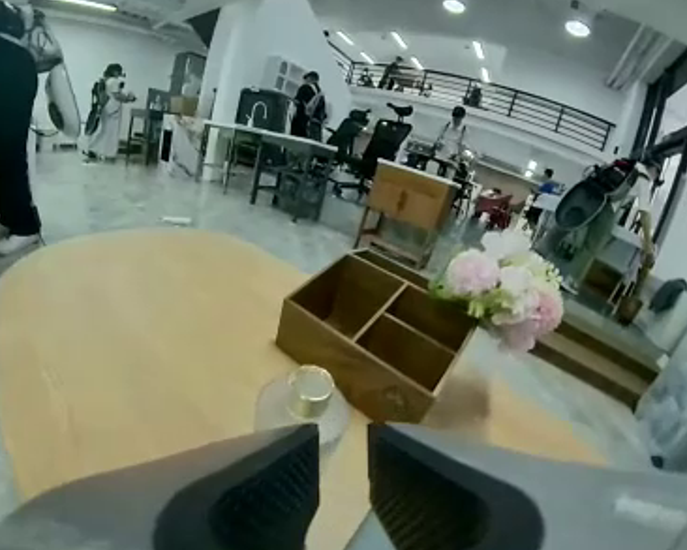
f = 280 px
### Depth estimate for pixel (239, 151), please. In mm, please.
3207 millimetres

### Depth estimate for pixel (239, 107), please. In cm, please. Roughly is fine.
309 centimetres

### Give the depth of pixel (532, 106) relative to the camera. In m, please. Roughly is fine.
5.03 metres

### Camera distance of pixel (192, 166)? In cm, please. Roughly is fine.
318 centimetres

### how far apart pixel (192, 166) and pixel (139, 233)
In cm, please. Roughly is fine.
332 centimetres

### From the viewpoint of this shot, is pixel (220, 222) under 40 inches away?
nope

